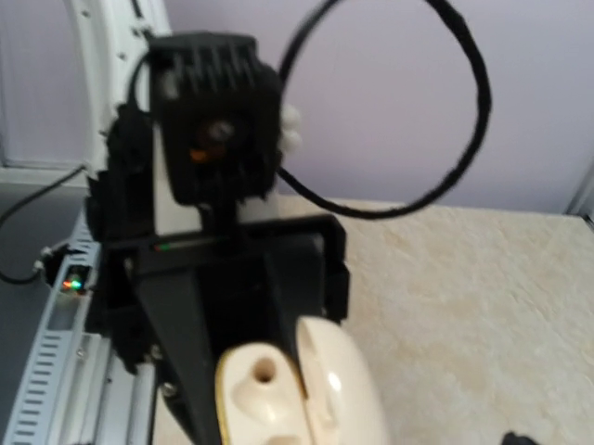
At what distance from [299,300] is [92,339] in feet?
1.242

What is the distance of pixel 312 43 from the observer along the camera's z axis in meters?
0.613

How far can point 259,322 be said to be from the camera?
7.28 inches

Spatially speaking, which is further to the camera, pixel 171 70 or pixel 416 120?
pixel 416 120

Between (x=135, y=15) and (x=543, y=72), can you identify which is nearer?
(x=135, y=15)

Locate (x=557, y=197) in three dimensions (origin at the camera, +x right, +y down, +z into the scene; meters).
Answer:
(0.511, -0.048, 0.841)

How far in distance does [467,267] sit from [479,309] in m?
0.078

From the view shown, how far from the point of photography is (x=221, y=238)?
0.181 m

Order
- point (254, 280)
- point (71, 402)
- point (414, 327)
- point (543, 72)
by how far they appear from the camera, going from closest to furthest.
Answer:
point (254, 280) → point (71, 402) → point (414, 327) → point (543, 72)

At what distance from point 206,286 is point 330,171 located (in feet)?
1.970

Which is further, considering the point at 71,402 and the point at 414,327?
the point at 414,327

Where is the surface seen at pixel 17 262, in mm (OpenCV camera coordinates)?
(-333, 48, 524)

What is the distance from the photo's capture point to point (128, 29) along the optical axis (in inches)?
12.11

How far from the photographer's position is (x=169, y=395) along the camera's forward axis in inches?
6.71

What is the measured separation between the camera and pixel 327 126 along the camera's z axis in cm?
69.9

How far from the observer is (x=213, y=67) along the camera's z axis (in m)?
0.123

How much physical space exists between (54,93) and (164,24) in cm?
38.3

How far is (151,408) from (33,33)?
496 millimetres

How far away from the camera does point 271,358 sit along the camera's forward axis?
12.9cm

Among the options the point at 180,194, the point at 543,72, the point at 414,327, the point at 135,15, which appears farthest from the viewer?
the point at 543,72

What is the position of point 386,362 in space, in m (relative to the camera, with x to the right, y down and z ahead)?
(0.102, 0.152, 0.495)

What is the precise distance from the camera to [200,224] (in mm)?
188

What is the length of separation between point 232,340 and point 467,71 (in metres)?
0.615
